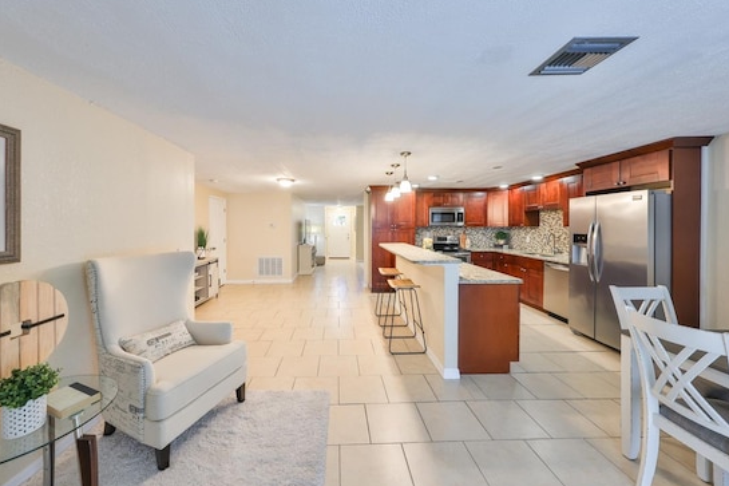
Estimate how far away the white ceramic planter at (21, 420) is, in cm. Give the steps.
Edges: (0, 425), (47, 412)
True size ≈ 20.1 cm
Apparent size = √((47 - 0)² + (425 - 412)²) = 49 px
Focal length ≈ 320 px
Depth = focal length · true size / apparent size = 320 · 20.1 / 49 = 131.3 cm
